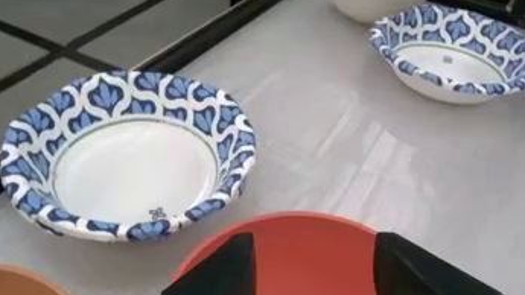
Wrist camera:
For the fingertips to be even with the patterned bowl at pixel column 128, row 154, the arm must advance 28.7 centimeters.
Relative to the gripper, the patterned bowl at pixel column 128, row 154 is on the left.
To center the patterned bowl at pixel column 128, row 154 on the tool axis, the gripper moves 12.7 centimeters left and 6.9 centimeters down.
